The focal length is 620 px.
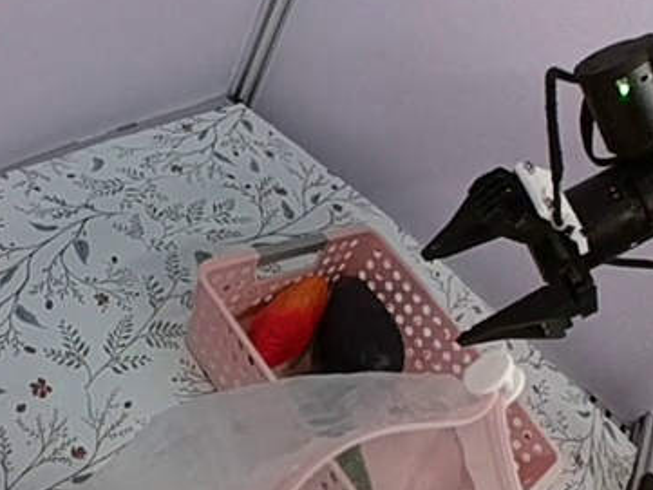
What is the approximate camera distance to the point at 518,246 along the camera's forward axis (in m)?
0.76

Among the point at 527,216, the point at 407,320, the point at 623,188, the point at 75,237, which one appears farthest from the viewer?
the point at 407,320

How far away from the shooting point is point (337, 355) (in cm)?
50.8

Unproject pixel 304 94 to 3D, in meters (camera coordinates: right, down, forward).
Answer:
(-0.028, -0.212, 0.856)

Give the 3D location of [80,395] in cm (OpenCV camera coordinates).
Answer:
(-18.5, 11.3, 43.1)

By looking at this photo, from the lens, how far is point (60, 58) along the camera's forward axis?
0.56 metres

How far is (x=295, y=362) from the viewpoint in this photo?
20.88 inches

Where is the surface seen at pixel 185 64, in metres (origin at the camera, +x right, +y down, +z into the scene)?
(-0.175, -0.234, 0.754)

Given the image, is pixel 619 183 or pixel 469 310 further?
pixel 469 310

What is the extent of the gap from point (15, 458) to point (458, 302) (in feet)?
1.71

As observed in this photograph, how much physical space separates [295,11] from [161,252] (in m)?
0.42

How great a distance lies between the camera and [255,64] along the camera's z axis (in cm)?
86.3

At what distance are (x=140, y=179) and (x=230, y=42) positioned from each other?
0.27m

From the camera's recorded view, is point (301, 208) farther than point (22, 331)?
Yes

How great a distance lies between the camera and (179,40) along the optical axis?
70.9 centimetres

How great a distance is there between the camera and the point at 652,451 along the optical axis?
695mm

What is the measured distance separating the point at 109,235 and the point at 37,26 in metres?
0.21

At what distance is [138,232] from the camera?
58.4 centimetres

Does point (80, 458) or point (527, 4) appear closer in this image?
point (80, 458)

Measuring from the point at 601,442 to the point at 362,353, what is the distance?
367 millimetres

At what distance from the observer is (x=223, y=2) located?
0.73 metres

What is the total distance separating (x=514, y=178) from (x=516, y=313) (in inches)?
3.68

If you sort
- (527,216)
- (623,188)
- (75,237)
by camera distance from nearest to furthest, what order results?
(527,216) → (623,188) → (75,237)
